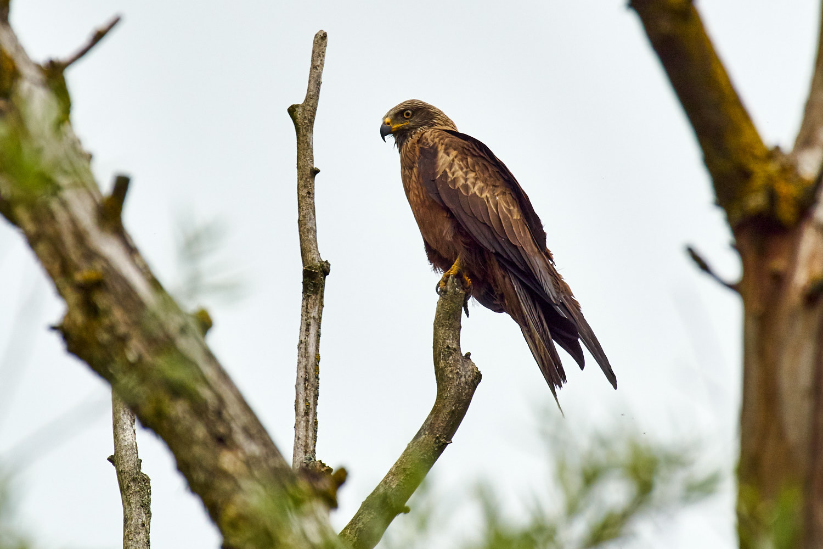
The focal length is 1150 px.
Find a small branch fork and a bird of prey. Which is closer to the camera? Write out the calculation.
Small branch fork: at (311, 268), depth ~ 128.7 cm
Bird of prey: at (486, 235), depth ~ 166.8 cm
Comparison: 128.7 < 166.8
Closer to the camera: small branch fork
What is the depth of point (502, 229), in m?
1.691
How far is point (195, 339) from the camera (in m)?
0.861
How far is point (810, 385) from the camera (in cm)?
83.4
